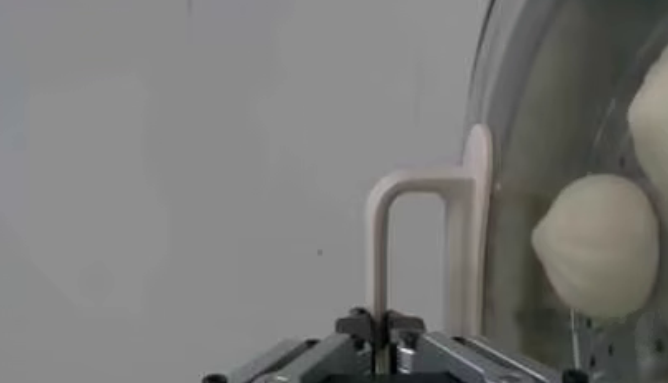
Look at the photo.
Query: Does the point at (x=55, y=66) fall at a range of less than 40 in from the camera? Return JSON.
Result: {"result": true}
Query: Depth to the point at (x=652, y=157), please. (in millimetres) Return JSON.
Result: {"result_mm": 221}
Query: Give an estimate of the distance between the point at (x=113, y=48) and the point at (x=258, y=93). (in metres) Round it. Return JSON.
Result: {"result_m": 0.14}
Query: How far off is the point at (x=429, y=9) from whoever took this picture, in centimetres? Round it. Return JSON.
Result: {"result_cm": 50}
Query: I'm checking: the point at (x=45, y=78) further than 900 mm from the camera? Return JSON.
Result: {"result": false}
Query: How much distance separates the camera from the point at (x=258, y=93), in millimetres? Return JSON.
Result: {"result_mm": 515}
